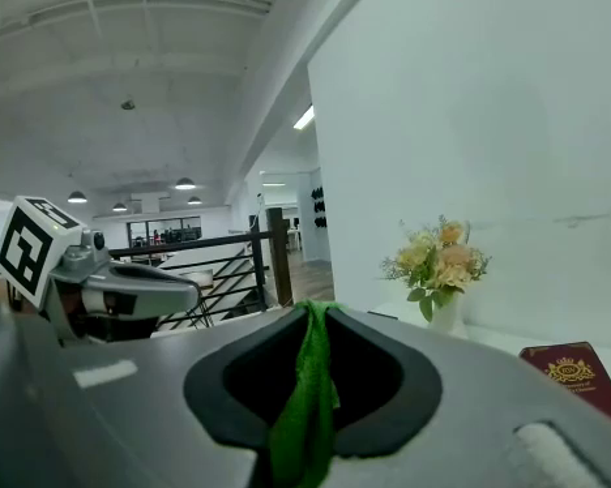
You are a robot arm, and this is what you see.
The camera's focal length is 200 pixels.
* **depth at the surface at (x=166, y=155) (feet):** 14
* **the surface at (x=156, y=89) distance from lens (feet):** 7
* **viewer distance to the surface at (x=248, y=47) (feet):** 6
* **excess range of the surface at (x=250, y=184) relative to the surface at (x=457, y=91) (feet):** 12
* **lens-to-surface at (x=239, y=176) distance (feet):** 12
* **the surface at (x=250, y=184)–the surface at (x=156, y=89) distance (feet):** 8
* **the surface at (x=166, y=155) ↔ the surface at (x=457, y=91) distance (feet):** 20
